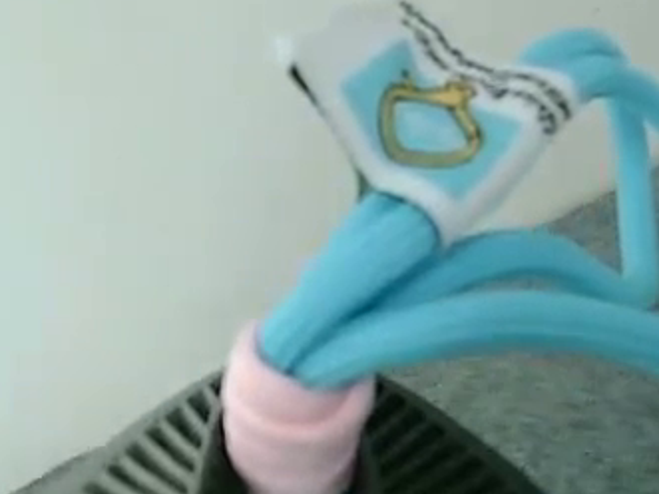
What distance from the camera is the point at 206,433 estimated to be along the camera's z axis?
0.109 metres

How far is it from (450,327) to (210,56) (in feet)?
1.213

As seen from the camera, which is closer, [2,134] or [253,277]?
[2,134]

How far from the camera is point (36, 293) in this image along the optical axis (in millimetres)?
493

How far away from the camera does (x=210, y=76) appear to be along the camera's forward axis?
45.1cm

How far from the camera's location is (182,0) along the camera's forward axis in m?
0.425

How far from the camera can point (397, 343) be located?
9.7 cm

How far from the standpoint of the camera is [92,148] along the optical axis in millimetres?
454

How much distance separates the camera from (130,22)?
1.387 feet

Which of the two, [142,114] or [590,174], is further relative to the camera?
[590,174]

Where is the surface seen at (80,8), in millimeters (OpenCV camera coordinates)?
(-113, -108, 413)

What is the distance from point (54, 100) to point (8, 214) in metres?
0.067

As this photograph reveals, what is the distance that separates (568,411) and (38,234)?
0.287 metres

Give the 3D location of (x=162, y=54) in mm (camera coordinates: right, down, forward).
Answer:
(-81, -93, 436)

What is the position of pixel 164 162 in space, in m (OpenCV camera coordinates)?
(-0.086, -0.044, 0.471)

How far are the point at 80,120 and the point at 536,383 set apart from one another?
267 millimetres

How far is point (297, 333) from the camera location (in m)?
0.099

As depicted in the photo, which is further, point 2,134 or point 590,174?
point 590,174

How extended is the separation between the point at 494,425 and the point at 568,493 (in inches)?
2.04

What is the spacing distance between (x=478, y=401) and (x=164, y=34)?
246 mm

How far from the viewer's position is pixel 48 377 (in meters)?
0.527
